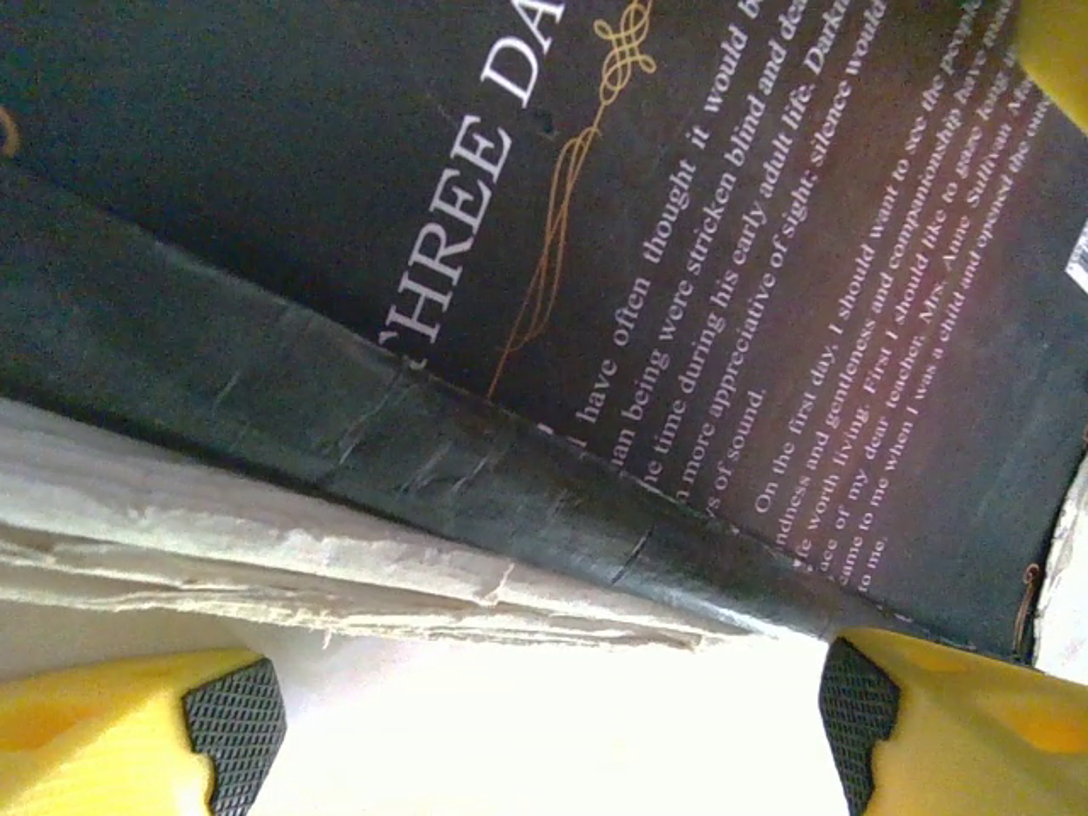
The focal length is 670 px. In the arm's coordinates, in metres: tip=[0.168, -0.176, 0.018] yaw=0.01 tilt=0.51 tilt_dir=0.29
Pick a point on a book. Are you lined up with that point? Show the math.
Book: at (745, 245)
Going straight down, the gripper lands at: (532, 650)
Offset right in the image ≈ 0.032 m
Offset up in the image ≈ 0.056 m
Image right, in the arm's axes = (cos(yaw), sin(yaw)) = (cos(0.01), sin(0.01)) = (1.000, 0.010)
Image up, in the arm's axes = (-sin(yaw), cos(yaw)) = (-0.010, 1.000)
Move = offset right × image right + offset up × image up = 0.032 × (1.000, 0.010) + 0.056 × (-0.010, 1.000) = (0.031, 0.056) m
Goal = tip + move = (0.168, -0.176) + (0.031, 0.056) = (0.199, -0.120) m
Distance to move = √(0.031² + 0.056²) = 0.064 m
Lined up (within 0.02 m)? 0.064 ≥ 0.02, so no
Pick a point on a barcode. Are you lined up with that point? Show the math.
Barcode: at (1078, 262)
Going straight down, the gripper lands at: (532, 650)
Offset right in the image ≈ 0.111 m
Offset up in the image ≈ 0.051 m
Image right, in the arm's axes = (cos(yaw), sin(yaw)) = (cos(0.01), sin(0.01)) = (1.000, 0.010)
Image up, in the arm's axes = (-sin(yaw), cos(yaw)) = (-0.010, 1.000)
Move = offset right × image right + offset up × image up = 0.111 × (1.000, 0.010) + 0.051 × (-0.010, 1.000) = (0.110, 0.052) m
Goal = tip + move = (0.168, -0.176) + (0.110, 0.052) = (0.278, -0.124) m
Distance to move = √(0.110² + 0.052²) = 0.122 m
Lined up (within 0.02 m)? 0.122 ≥ 0.02, so no
